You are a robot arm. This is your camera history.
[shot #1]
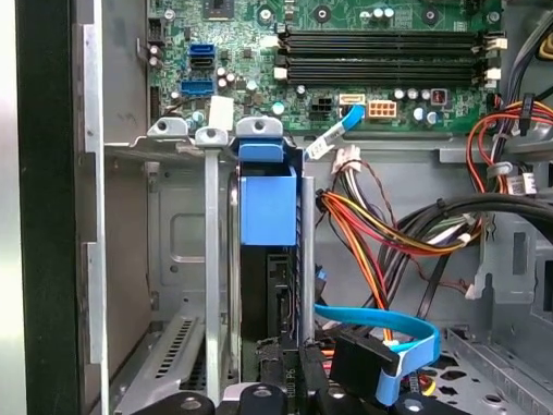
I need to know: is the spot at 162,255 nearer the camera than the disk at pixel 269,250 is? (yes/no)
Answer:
no
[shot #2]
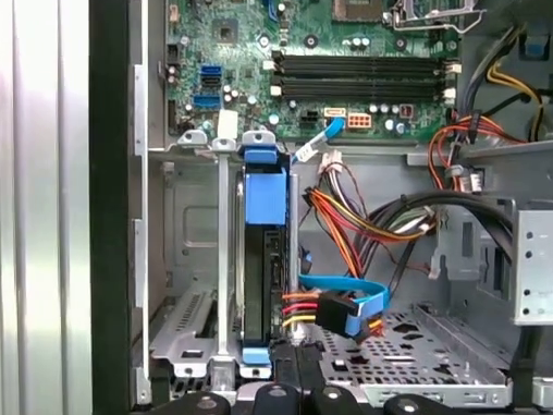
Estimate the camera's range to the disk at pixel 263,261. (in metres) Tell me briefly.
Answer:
Close to 0.235 metres.
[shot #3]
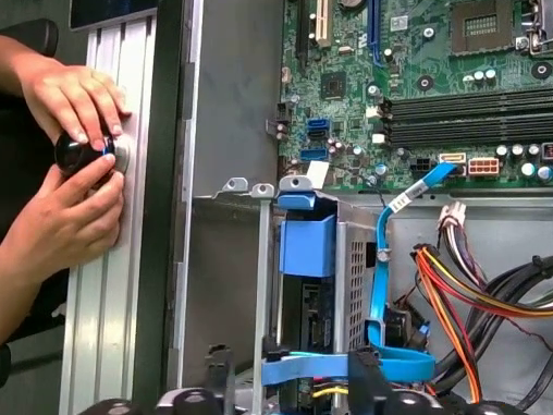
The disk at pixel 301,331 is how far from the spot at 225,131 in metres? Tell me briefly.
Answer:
~0.156 metres
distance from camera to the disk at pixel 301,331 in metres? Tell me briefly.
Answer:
Estimated at 0.212 metres.
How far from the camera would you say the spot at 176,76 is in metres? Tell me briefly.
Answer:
Roughly 0.231 metres from the viewpoint.
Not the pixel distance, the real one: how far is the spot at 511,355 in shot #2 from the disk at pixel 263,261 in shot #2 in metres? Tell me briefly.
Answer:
My estimate is 0.191 metres.
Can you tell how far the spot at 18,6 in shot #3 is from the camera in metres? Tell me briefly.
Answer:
1.825 metres or so.
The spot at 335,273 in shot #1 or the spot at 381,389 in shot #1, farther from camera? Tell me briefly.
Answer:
The spot at 335,273 in shot #1, by depth.
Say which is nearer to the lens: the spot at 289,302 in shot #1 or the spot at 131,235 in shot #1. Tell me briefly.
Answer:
The spot at 289,302 in shot #1, I think.
